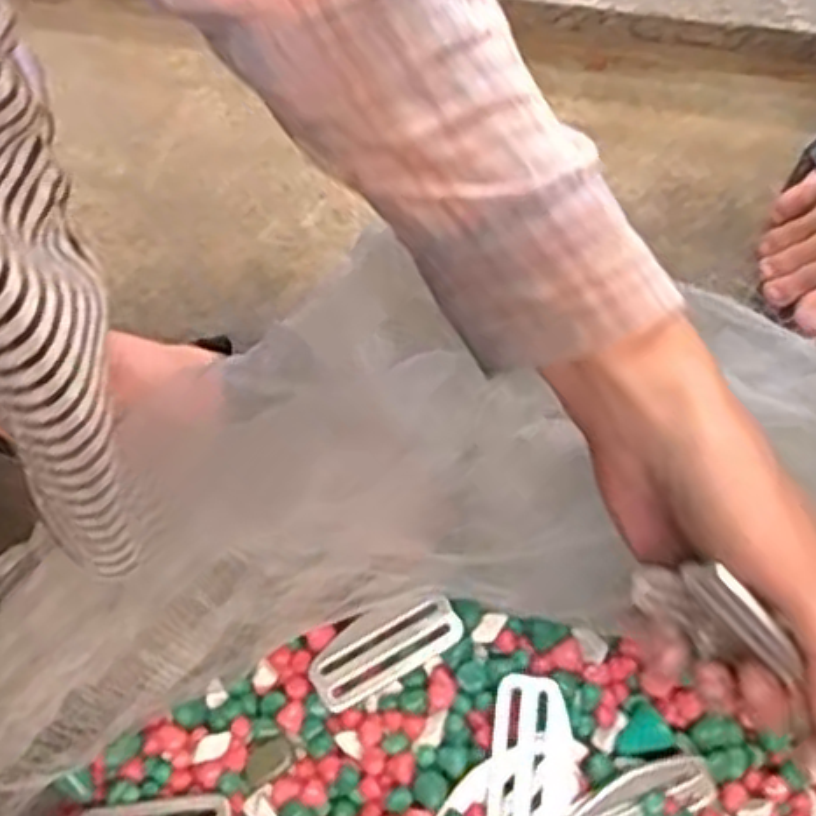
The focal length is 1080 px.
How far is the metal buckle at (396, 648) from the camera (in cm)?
41.8
